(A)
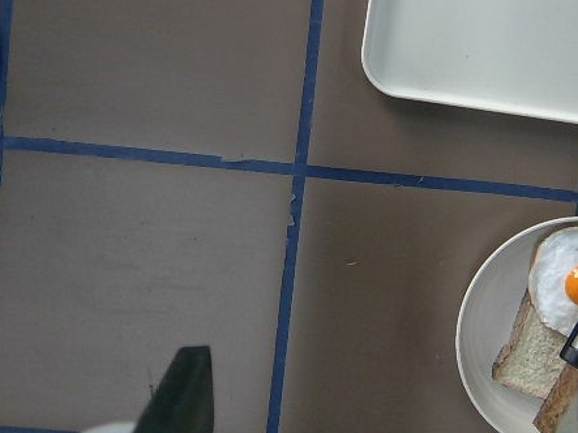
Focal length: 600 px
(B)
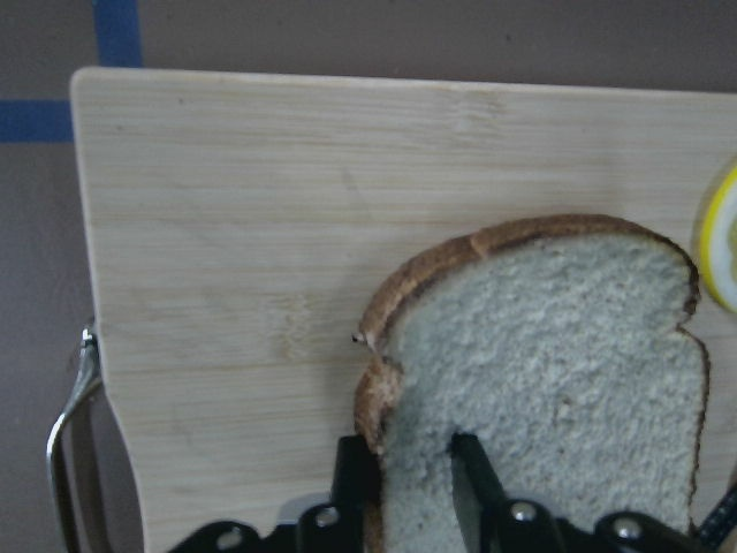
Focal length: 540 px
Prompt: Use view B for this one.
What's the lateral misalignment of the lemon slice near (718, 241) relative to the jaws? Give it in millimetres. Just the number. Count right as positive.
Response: 93

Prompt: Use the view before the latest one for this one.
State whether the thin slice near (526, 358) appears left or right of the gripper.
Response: right

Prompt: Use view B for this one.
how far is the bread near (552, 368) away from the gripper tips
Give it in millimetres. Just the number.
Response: 52

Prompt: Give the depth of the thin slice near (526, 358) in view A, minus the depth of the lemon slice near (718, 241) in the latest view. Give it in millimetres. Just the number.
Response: 338

